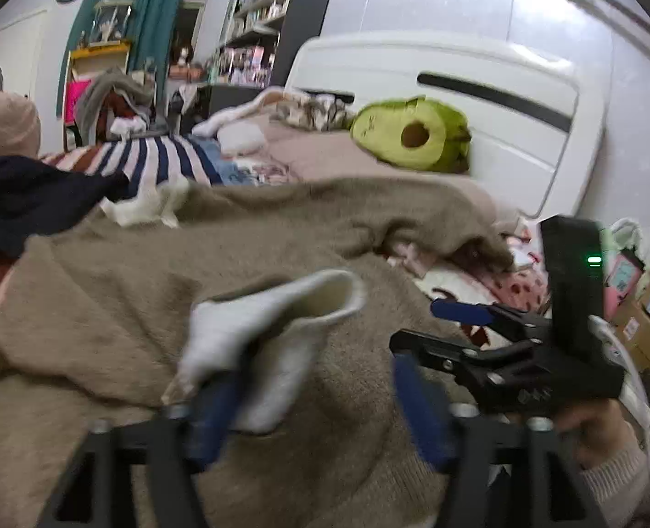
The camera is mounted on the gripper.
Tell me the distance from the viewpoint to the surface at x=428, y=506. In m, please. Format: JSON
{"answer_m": 0.137}

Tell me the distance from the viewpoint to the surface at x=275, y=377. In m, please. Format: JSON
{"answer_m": 0.111}

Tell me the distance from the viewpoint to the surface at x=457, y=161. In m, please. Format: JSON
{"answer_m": 0.638}

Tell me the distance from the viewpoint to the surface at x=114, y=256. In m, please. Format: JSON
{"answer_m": 0.266}

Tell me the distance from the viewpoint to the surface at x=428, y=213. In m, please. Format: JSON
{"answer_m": 0.394}

